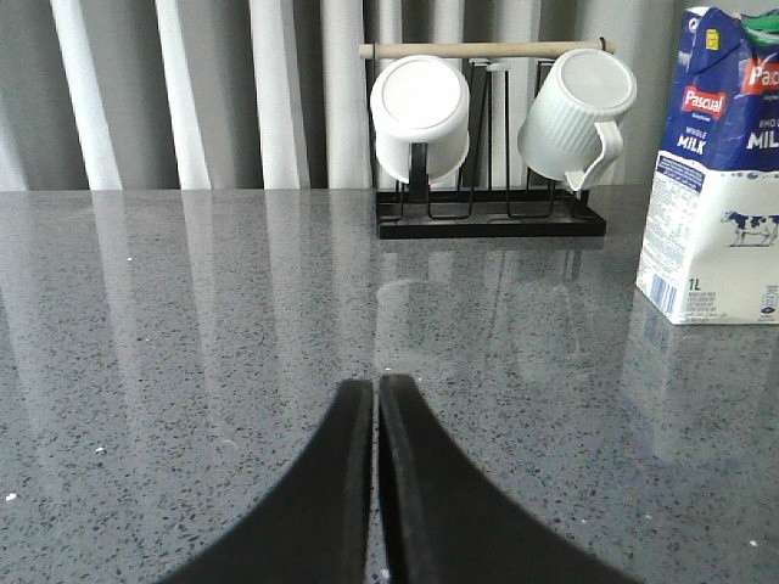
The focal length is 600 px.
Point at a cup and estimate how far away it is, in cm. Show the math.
Pixel: (569, 142)
Edge pixels: (538, 96), (621, 137)
Size in pixels = sqrt((621 - 538)**2 + (137 - 96)**2) = 93 px
True size ~ 8.4 cm
Depth = focal length * true size / size in pixels = 600 * 8.4 / 93 = 54.2 cm
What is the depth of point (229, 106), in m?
0.75
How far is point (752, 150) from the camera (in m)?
0.36
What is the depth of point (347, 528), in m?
0.07
